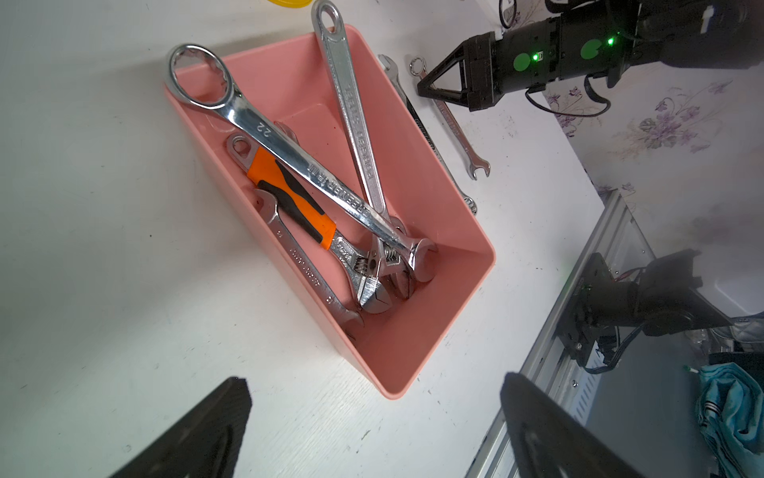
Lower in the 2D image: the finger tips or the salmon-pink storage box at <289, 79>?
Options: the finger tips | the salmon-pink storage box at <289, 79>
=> the finger tips
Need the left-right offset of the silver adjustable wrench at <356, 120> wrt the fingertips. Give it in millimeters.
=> Left by 19 millimeters.
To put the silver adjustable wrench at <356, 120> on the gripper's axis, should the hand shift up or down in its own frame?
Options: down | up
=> up
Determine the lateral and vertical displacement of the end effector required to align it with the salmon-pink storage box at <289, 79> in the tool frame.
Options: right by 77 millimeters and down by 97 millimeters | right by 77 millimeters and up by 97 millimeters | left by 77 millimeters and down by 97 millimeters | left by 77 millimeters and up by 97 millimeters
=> left by 77 millimeters and up by 97 millimeters
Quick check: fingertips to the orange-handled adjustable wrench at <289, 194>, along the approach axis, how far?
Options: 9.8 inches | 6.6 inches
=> 6.6 inches
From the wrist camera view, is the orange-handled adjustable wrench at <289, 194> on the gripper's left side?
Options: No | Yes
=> Yes
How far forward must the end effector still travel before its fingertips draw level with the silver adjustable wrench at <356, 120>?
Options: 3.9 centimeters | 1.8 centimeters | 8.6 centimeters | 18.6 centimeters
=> 18.6 centimeters
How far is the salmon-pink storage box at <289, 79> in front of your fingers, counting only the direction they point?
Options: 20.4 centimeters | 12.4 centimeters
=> 20.4 centimeters
